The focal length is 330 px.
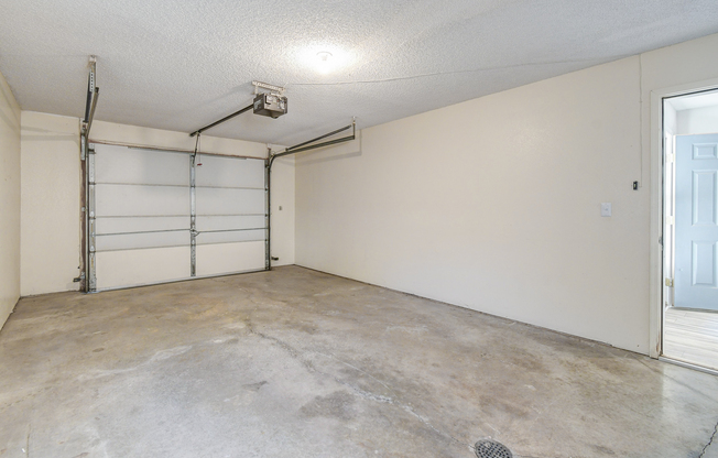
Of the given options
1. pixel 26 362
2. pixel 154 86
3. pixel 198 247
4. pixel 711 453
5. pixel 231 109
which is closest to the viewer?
pixel 711 453

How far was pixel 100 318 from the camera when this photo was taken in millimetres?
3848

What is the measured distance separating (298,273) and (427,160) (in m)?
3.53

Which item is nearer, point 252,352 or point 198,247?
point 252,352

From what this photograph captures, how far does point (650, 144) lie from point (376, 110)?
9.91 feet

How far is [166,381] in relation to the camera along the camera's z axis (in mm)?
2436

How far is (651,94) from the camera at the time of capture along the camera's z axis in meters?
2.83

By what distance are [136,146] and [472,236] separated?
558 cm

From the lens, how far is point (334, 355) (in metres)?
2.89

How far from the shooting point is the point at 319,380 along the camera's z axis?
8.07ft

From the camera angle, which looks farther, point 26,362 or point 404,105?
point 404,105

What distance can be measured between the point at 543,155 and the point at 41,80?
5.48 metres

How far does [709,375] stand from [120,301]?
6423 millimetres

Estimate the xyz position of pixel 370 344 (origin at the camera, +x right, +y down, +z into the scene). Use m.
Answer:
(0.11, 1.10, 3.14)

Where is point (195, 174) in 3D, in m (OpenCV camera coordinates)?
(-3.07, -1.02, 6.14)

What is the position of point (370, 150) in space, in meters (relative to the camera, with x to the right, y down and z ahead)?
(0.20, -1.34, 5.59)

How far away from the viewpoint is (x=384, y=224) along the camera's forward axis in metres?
5.40

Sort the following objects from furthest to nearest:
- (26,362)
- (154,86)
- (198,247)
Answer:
(198,247)
(154,86)
(26,362)

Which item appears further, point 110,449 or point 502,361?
point 502,361

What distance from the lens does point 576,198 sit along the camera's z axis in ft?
10.7

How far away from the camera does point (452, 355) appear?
2.90 m

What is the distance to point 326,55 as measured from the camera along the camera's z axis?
293 cm

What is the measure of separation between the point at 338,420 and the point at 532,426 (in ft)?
3.78
